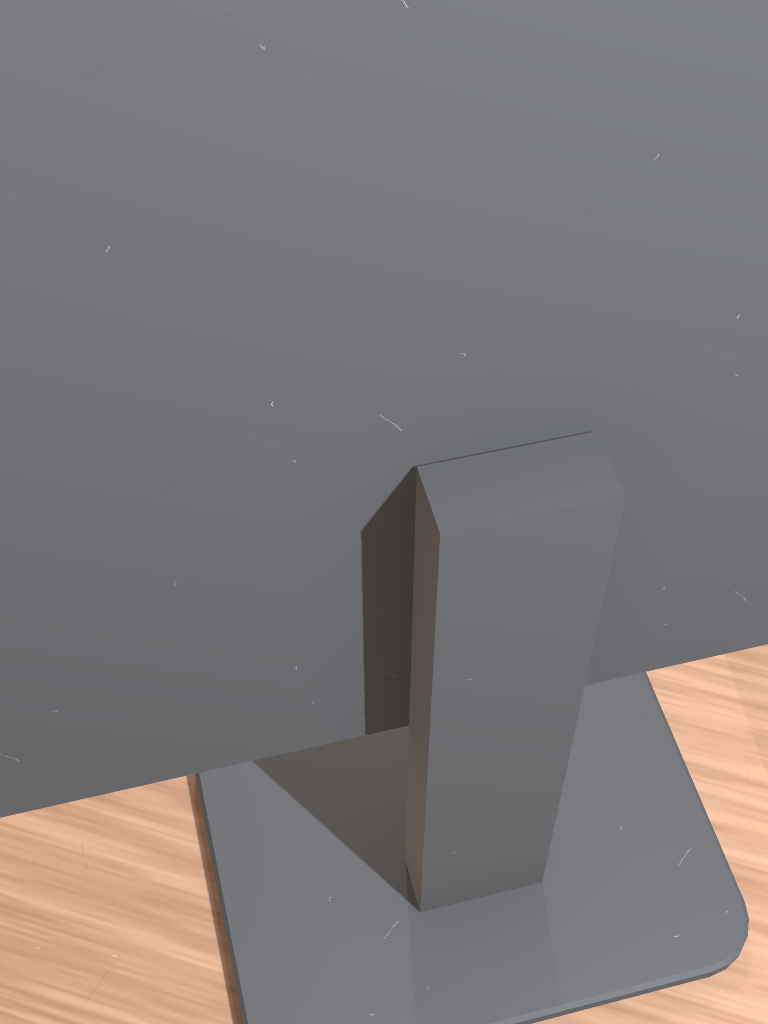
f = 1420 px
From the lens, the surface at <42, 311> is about 334 mm away.
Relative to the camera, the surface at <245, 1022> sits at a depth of 583 mm.
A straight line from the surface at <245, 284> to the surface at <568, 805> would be 371 mm long.
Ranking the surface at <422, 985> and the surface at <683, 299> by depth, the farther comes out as the surface at <422, 985>.
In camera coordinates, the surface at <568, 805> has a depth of 642 mm.
